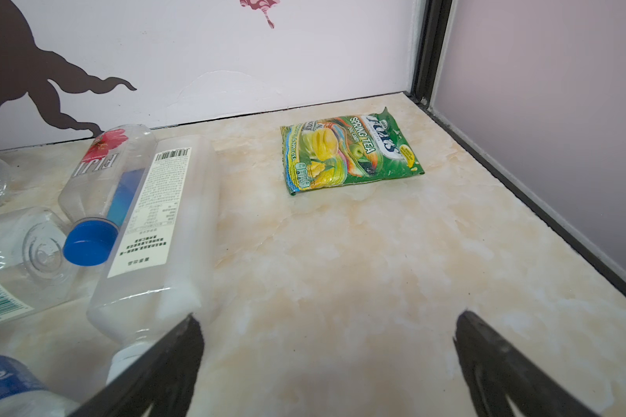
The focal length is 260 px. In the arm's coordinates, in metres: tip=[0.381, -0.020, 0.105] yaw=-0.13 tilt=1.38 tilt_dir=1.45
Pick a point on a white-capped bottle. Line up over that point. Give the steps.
White-capped bottle: at (155, 280)
Where the gripper would land: (334, 409)
Gap right in the picture ≈ -0.102 m
Gap up in the picture ≈ 0.045 m
Picture right, in the arm's axes = (cos(yaw), sin(yaw)) = (cos(-0.13), sin(-0.13)) = (0.992, -0.130)
Picture up, in the arm's axes = (-sin(yaw), cos(yaw)) = (0.130, 0.992)
Move = gap right * picture right + gap up * picture up = -0.102 * (0.992, -0.130) + 0.045 * (0.130, 0.992) = (-0.095, 0.058) m
Target = tip + move = (0.381, -0.020) + (-0.095, 0.058) = (0.286, 0.038) m
Length of the move = sqrt((-0.095)^2 + 0.058^2) = 0.111 m
Lined up already (within 0.02 m)? 0.111 >= 0.02, so no
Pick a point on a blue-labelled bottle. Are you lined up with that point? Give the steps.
Blue-labelled bottle: at (95, 198)
Where the gripper would land: (334, 409)
Gap right in the picture ≈ -0.199 m
Gap up in the picture ≈ 0.126 m
Picture right, in the arm's axes = (cos(yaw), sin(yaw)) = (cos(-0.13), sin(-0.13)) = (0.992, -0.130)
Picture up, in the arm's axes = (-sin(yaw), cos(yaw)) = (0.130, 0.992)
Move = gap right * picture right + gap up * picture up = -0.199 * (0.992, -0.130) + 0.126 * (0.130, 0.992) = (-0.181, 0.151) m
Target = tip + move = (0.381, -0.020) + (-0.181, 0.151) = (0.200, 0.131) m
Length of the move = sqrt((-0.181)^2 + 0.151^2) = 0.236 m
Lined up (within 0.02 m)? 0.236 >= 0.02, so no
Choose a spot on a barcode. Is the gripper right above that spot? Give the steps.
Barcode: at (181, 152)
Where the gripper would land: (334, 409)
Gap right in the picture ≈ -0.137 m
Gap up in the picture ≈ 0.168 m
Picture right, in the arm's axes = (cos(yaw), sin(yaw)) = (cos(-0.13), sin(-0.13)) = (0.992, -0.130)
Picture up, in the arm's axes = (-sin(yaw), cos(yaw)) = (0.130, 0.992)
Move = gap right * picture right + gap up * picture up = -0.137 * (0.992, -0.130) + 0.168 * (0.130, 0.992) = (-0.114, 0.184) m
Target = tip + move = (0.381, -0.020) + (-0.114, 0.184) = (0.267, 0.164) m
Length of the move = sqrt((-0.114)^2 + 0.184^2) = 0.216 m
Lined up (within 0.02 m)? 0.216 >= 0.02, so no
